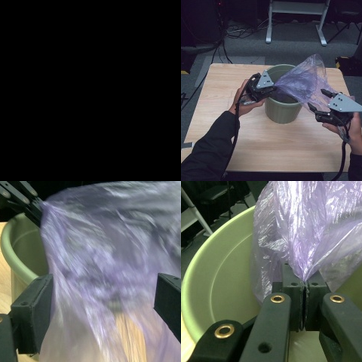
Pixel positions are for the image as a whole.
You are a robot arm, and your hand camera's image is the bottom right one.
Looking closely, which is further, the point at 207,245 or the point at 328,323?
the point at 207,245

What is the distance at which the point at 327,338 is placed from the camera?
75 mm

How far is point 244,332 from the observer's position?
2.48 inches

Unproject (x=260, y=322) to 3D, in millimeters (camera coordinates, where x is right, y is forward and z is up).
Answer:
(-4, 61, -19)

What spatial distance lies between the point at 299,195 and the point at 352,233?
4.9cm

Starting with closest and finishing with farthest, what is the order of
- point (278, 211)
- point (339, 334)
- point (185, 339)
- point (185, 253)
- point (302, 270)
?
point (339, 334) < point (302, 270) < point (278, 211) < point (185, 339) < point (185, 253)

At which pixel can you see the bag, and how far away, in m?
(335, 226), 0.103 m

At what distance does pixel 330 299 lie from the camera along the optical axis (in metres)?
0.073

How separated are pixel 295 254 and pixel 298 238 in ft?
0.037

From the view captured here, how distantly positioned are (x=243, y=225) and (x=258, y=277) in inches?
3.71

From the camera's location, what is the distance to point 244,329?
0.210 feet

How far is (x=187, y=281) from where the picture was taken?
6.42 inches

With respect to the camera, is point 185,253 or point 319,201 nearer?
point 319,201

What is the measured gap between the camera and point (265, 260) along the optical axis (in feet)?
0.510

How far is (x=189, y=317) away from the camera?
13.8 cm

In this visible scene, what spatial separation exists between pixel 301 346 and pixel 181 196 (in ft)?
6.398

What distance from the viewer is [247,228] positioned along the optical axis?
23.1 cm

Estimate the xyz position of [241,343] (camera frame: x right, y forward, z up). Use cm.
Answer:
(-1.1, 5.9, -2.6)
